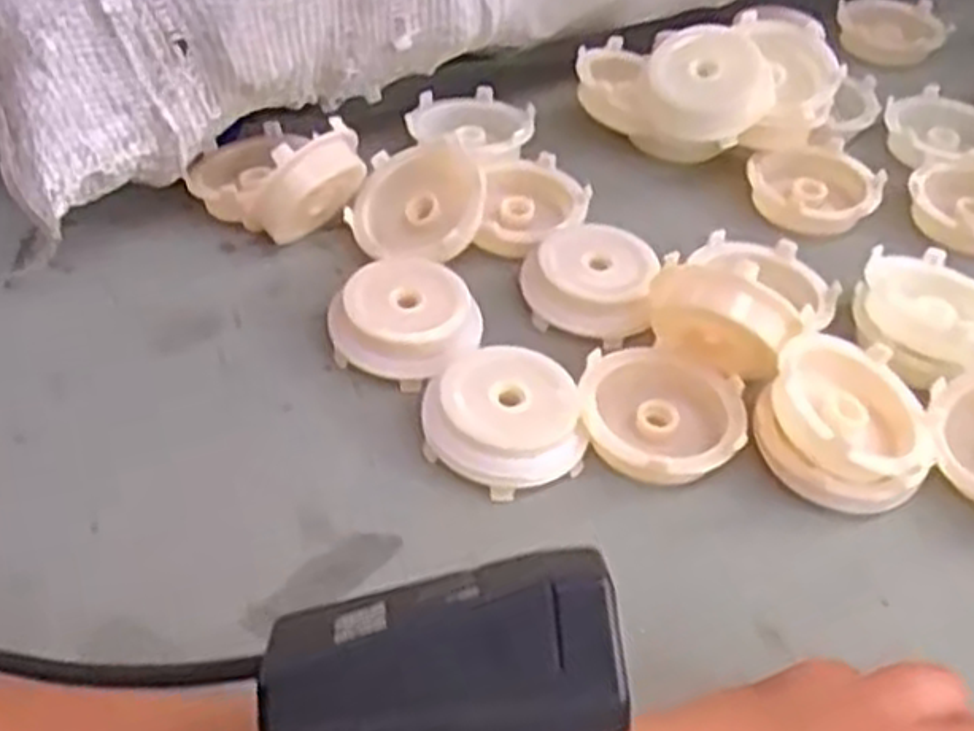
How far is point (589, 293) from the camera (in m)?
0.425
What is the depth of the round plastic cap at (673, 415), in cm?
38.6
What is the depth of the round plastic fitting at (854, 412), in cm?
37.4
